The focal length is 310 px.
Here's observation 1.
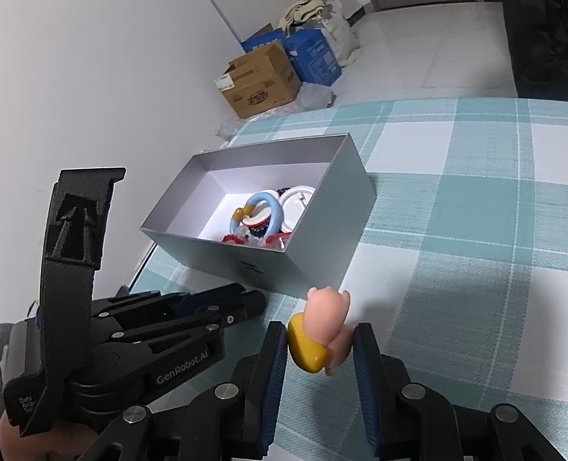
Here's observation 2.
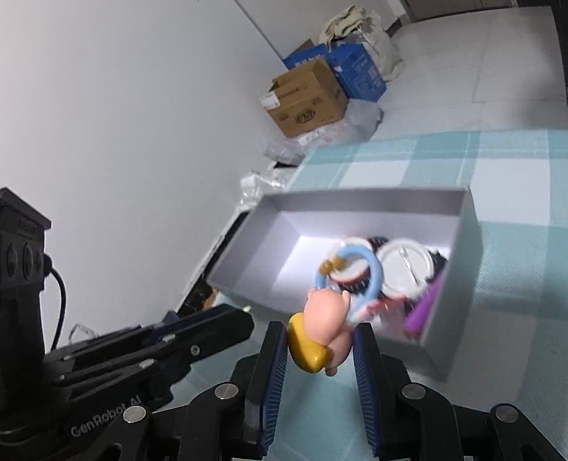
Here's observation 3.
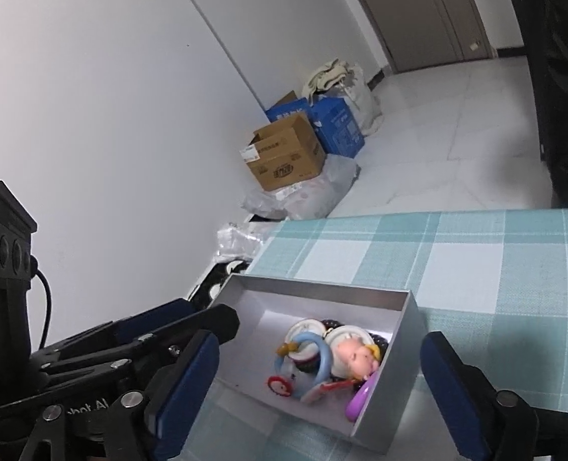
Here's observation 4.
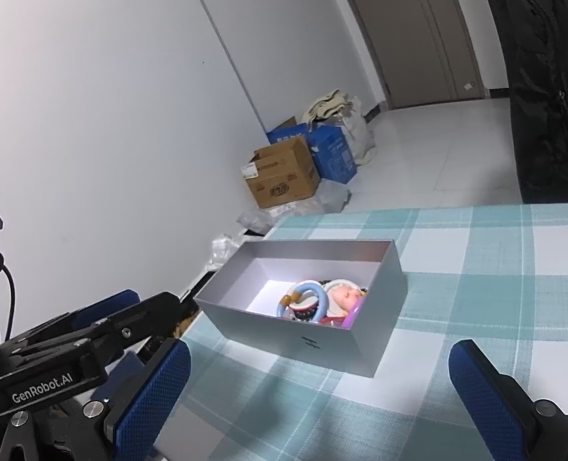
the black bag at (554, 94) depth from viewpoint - 25.7 cm
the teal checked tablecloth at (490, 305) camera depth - 21.0 cm
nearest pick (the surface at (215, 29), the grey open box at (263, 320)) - The grey open box at (263, 320)
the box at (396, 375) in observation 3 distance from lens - 16.0 cm
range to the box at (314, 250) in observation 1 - 17.3 cm
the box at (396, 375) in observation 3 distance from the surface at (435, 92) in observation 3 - 187.9 cm
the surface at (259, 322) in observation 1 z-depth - 21.4 cm
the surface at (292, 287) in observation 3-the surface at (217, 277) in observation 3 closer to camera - The surface at (292, 287) in observation 3
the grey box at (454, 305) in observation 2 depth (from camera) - 13.8 cm
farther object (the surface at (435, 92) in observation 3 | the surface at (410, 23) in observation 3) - The surface at (410, 23) in observation 3
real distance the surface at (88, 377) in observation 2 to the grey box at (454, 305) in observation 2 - 17.6 cm
